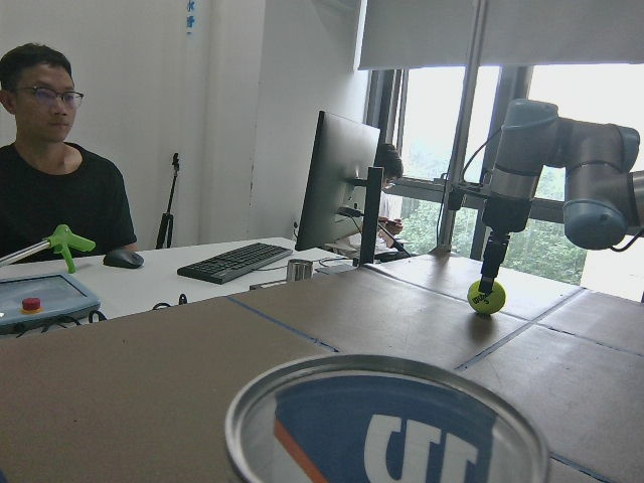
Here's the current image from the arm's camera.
**The spot at (x=293, y=269) — depth?**
The photo places the spot at (x=293, y=269) at a depth of 1.027 metres.

**How far away does the spot at (x=558, y=152) sit from the point where this was shot?**
Measured from the camera, the spot at (x=558, y=152) is 0.714 metres away.

**Camera-to-spot at (x=601, y=405) range?**
Relative to the camera, the spot at (x=601, y=405) sits at a depth of 0.582 metres.

**Given the spot at (x=246, y=69) and the spot at (x=26, y=348), return the one farther from the camera.**
Between the spot at (x=246, y=69) and the spot at (x=26, y=348), the object deeper in the scene is the spot at (x=246, y=69).

**Which is the closer of the two, the spot at (x=102, y=166) or the spot at (x=375, y=295)?**
The nearer to the camera, of the spot at (x=102, y=166) and the spot at (x=375, y=295), is the spot at (x=375, y=295).

**how far the spot at (x=558, y=152) from the spot at (x=293, y=269)**
Going straight from the spot at (x=558, y=152) to the spot at (x=293, y=269) covers 0.563 metres.

